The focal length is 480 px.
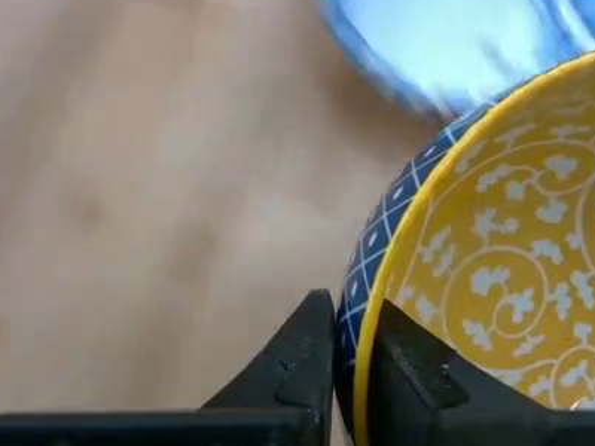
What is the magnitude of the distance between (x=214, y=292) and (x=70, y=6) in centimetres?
18.9

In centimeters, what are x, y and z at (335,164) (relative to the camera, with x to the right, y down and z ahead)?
(2.2, -3.4, 28.3)

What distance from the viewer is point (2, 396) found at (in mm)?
223

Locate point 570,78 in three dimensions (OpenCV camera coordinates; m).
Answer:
(0.059, -0.031, 0.103)

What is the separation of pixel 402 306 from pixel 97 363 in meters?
0.172

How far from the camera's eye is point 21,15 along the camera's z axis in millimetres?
274

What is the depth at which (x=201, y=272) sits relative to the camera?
0.251 m

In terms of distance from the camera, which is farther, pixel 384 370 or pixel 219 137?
pixel 219 137

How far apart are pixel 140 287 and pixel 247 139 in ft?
0.334

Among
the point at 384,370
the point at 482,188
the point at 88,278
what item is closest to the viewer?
the point at 384,370

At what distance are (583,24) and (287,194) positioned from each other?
0.209 metres

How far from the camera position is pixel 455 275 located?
0.434ft

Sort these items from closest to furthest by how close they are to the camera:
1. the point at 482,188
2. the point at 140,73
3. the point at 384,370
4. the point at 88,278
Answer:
the point at 384,370 < the point at 482,188 < the point at 88,278 < the point at 140,73

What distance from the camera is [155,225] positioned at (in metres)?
0.256

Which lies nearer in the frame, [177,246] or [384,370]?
[384,370]

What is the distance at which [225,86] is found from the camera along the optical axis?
285 millimetres

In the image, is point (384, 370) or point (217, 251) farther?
point (217, 251)

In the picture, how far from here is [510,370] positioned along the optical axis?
137 millimetres

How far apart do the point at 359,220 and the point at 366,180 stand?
0.085 feet

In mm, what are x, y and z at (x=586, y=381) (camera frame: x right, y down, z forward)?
(86, 47, 141)

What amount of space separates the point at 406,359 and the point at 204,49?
0.855 ft

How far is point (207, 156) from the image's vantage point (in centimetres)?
27.1

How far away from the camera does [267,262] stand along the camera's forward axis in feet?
0.843
